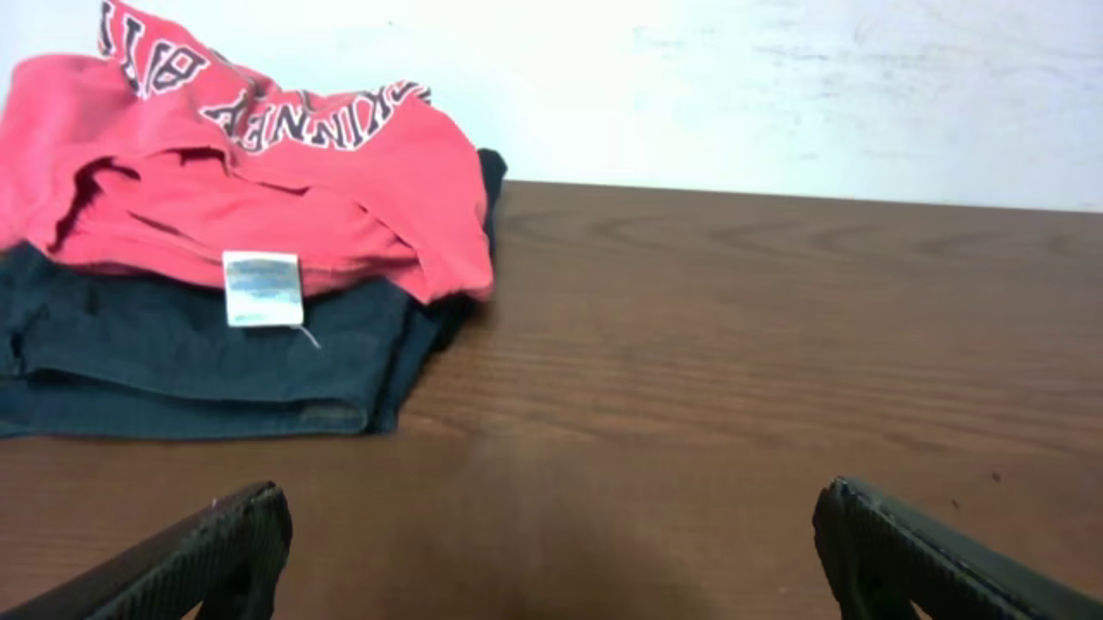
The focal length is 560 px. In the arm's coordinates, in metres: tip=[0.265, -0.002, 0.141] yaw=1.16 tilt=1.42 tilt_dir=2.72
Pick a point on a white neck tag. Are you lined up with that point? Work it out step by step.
White neck tag: at (264, 286)
Spot straight below the gripper: below the picture
Gap right in the picture ≈ -0.134 m
Gap up in the picture ≈ 0.164 m
Picture right, in the arm's axes = (cos(yaw), sin(yaw)) = (cos(1.16), sin(1.16)) = (0.399, 0.917)
Picture up, in the arm's axes = (-sin(yaw), cos(yaw)) = (-0.917, 0.399)
Move = gap right * picture right + gap up * picture up = -0.134 * (0.399, 0.917) + 0.164 * (-0.917, 0.399) = (-0.204, -0.057) m
Goal = tip + move = (0.265, -0.002) + (-0.204, -0.057) = (0.061, -0.059) m
Length of the move = sqrt((-0.204)^2 + (-0.057)^2) = 0.212 m
Lined up (within 0.02 m)? 0.212 >= 0.02, so no
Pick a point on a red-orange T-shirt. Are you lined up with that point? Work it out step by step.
Red-orange T-shirt: at (261, 164)
Spot straight below the gripper: below the picture
Gap right in the picture ≈ -0.168 m
Gap up in the picture ≈ 0.252 m
Picture right, in the arm's axes = (cos(yaw), sin(yaw)) = (cos(1.16), sin(1.16)) = (0.399, 0.917)
Picture up, in the arm's axes = (-sin(yaw), cos(yaw)) = (-0.917, 0.399)
Move = gap right * picture right + gap up * picture up = -0.168 * (0.399, 0.917) + 0.252 * (-0.917, 0.399) = (-0.298, -0.054) m
Goal = tip + move = (0.265, -0.002) + (-0.298, -0.054) = (-0.033, -0.056) m
Length of the move = sqrt((-0.298)^2 + (-0.054)^2) = 0.303 m
Lined up (within 0.02 m)? 0.303 >= 0.02, so no
